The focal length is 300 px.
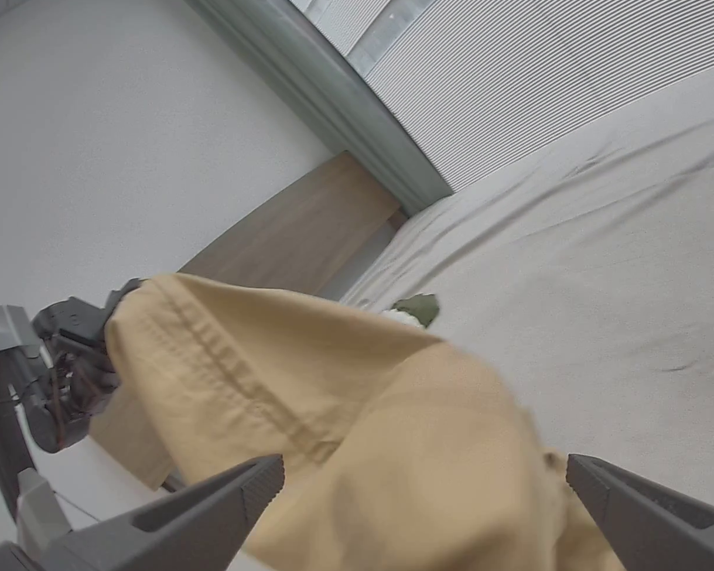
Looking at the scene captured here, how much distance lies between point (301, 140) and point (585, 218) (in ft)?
4.45

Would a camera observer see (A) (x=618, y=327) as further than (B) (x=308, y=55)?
No

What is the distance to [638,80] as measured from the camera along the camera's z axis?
614 mm

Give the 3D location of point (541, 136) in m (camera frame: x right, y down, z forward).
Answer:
(0.671, -0.585, 0.952)

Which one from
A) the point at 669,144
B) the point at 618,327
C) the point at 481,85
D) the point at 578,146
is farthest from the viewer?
the point at 481,85

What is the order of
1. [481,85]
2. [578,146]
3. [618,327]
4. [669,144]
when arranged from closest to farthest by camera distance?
[618,327] < [669,144] < [578,146] < [481,85]

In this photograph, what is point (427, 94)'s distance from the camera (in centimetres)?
114.1

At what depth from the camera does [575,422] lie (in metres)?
0.18

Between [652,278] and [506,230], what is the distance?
14.12 inches

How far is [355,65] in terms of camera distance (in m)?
1.25

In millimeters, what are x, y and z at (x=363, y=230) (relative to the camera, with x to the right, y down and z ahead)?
(25, -240, 1333)

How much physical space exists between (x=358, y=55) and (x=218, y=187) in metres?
0.83

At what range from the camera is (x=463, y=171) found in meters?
1.25

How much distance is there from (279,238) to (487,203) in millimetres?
753

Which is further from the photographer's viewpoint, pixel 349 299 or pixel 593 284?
pixel 349 299

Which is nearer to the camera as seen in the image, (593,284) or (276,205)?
(593,284)

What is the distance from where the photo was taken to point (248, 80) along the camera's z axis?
1354 mm

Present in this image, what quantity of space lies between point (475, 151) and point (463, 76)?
0.31m

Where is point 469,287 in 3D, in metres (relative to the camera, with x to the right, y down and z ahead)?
(0.192, 0.002, 0.496)

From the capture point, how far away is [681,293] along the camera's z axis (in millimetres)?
169

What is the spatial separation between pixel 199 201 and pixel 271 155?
1.291ft

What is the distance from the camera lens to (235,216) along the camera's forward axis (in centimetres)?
116.0

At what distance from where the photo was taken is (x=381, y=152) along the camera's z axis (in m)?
1.31
